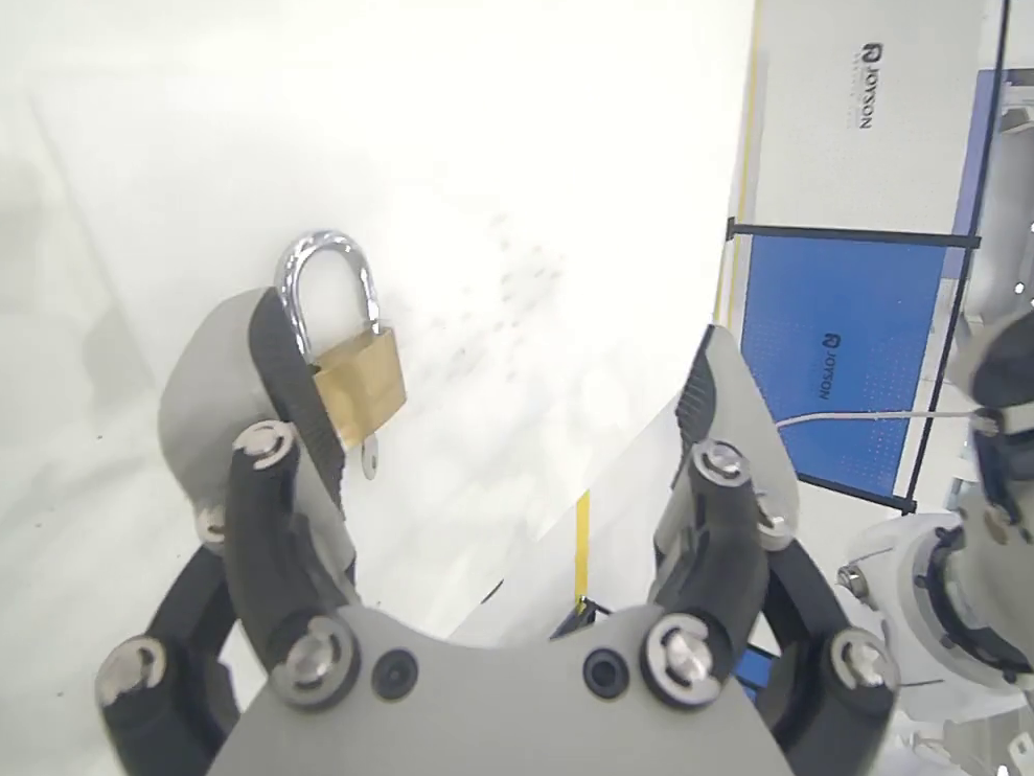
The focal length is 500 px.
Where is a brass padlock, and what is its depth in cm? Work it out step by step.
Location: (359, 375)
Opposite edges: (307, 235), (379, 427)
Apparent size = √((379 - 307)² + (427 - 235)²) = 205 px
Physical size ≈ 7.6 cm
Depth = focal length · physical size / apparent size = 500 · 7.6 / 205 = 18.5 cm
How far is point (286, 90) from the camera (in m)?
0.15
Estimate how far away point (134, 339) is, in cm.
13.3
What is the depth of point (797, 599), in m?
0.08
